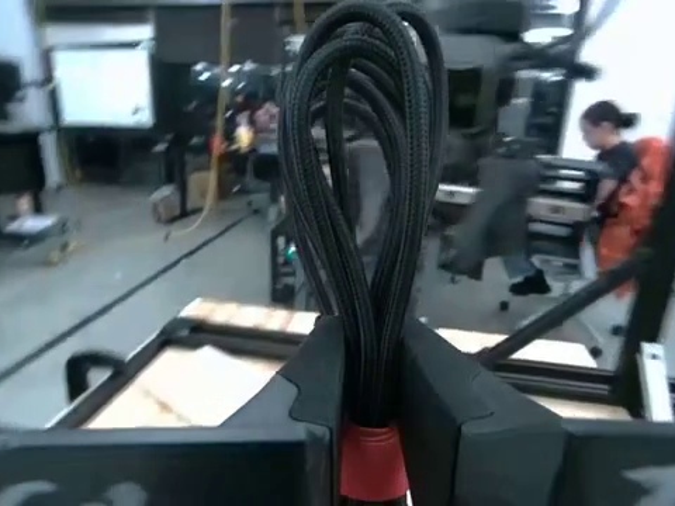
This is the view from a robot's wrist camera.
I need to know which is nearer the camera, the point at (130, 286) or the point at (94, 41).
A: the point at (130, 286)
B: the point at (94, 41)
A
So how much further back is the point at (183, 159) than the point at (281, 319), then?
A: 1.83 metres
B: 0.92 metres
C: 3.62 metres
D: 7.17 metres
C
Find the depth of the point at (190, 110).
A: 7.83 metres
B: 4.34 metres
B
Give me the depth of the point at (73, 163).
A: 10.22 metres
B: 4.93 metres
B
